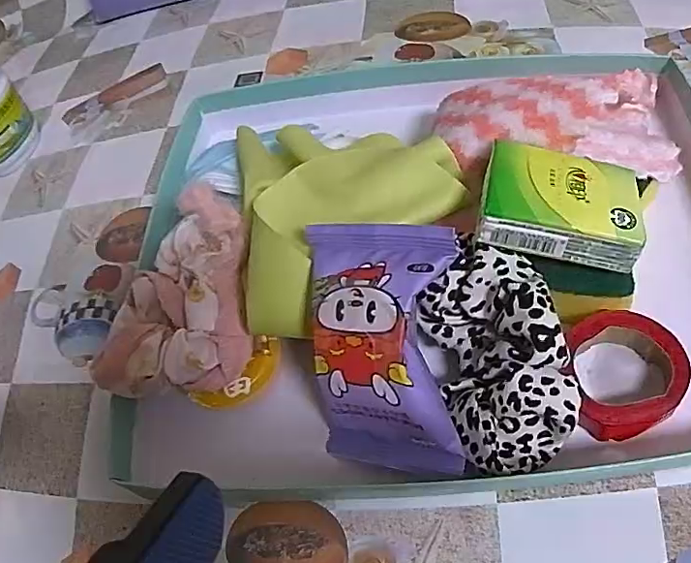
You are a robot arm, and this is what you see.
### Can you see whether the yellow-green rubber glove located at (348, 188) or the leopard scrunchie located at (503, 367) is farther from the camera?
yellow-green rubber glove

### Give the depth of the pink scrunchie located at (184, 299) relative to the camera. Report lengths in cm.
24.9

### Compare the purple snack packet located at (373, 348) with the red tape roll located at (629, 377): which one is closer to the camera?
purple snack packet

### What's the depth of the spot at pixel (538, 149) in this frame? Report lengths in cm.
23.1

### If you stretched a string from the pink scrunchie located at (184, 299) straight to the green tissue pack located at (566, 203), how long would it be? Report lengths in cm.
16.1

### Check if the spot at pixel (193, 3) is closer to camera than the green tissue pack located at (566, 203).
nope

